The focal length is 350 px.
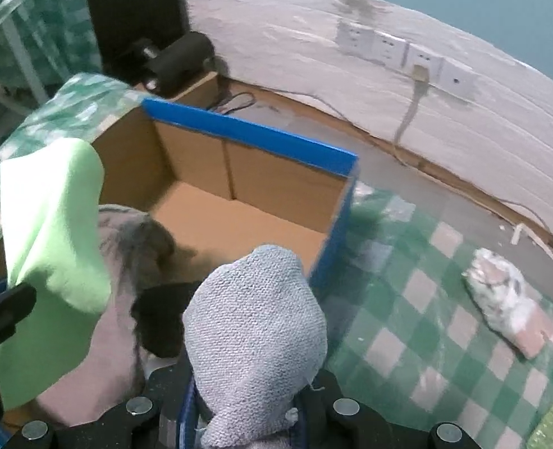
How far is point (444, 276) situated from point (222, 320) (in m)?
0.291

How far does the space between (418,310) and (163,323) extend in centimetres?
22.2

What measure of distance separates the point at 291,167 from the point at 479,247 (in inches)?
8.51

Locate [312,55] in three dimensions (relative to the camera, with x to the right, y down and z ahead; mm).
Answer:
(103, -449, 845)

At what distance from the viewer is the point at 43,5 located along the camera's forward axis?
0.429 meters

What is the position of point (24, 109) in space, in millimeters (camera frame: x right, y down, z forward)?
(-632, -317, 686)

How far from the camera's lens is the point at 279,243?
1.120 feet

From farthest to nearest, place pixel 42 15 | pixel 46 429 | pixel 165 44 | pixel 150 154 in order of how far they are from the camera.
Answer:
pixel 165 44
pixel 42 15
pixel 150 154
pixel 46 429

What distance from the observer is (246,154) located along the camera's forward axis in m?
0.311

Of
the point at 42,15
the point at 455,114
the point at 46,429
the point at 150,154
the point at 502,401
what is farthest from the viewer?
the point at 455,114

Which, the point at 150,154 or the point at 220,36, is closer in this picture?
the point at 150,154

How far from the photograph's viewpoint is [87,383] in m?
0.219

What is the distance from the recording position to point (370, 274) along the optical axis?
1.002 ft

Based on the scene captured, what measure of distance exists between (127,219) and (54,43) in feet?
1.656

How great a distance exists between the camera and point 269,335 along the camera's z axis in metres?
0.080

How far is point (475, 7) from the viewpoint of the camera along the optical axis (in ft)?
1.687

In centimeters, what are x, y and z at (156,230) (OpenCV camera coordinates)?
(-10.3, 0.4, 28.7)

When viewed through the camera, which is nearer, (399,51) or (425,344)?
(425,344)

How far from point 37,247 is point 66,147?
0.059m

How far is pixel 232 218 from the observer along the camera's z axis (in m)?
0.362

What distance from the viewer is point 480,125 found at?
0.705 meters

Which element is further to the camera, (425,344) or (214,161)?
(214,161)

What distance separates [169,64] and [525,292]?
0.932 meters
